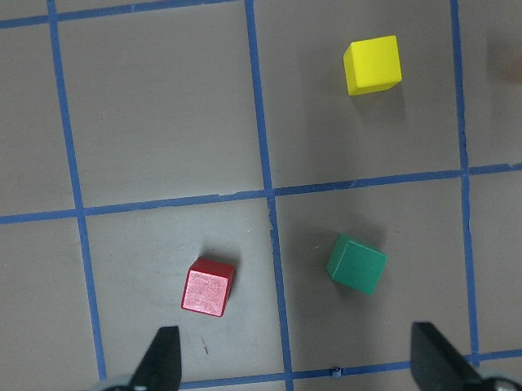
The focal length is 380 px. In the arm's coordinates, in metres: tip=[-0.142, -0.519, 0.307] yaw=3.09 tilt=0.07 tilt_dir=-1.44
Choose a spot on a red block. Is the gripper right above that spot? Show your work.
Red block: pixel (209, 277)
Going straight down, the gripper lands at: (278, 230)
Gap right in the image ≈ -0.081 m
Gap up in the image ≈ -0.044 m
Image right, in the arm's axes = (cos(yaw), sin(yaw)) = (cos(3.09), sin(3.09)) = (-0.999, 0.052)
Image up, in the arm's axes = (-sin(yaw), cos(yaw)) = (-0.052, -0.999)
Move = gap right · image right + gap up · image up = -0.081 · (-0.999, 0.052) + (-0.044) · (-0.052, -0.999) = (0.083, 0.040) m
Target = tip + move = (-0.142, -0.519) + (0.083, 0.040) = (-0.059, -0.479) m
Length of the move = √(0.083² + 0.040²) = 0.092 m
Lined up (within 0.02 m)? 0.092 ≥ 0.02, so no
